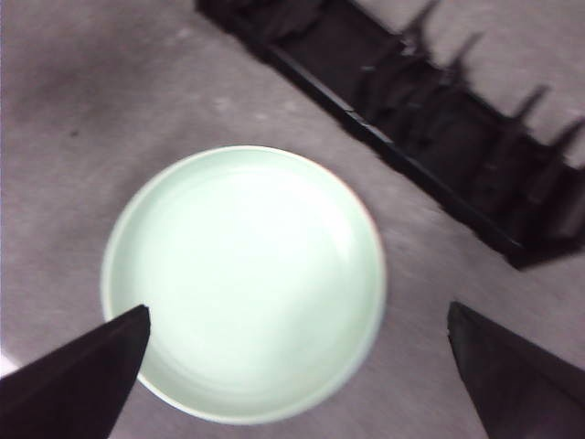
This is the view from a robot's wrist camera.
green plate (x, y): (242, 283)
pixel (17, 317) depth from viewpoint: 0.303 meters.
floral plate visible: N.
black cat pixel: Black cat not found.
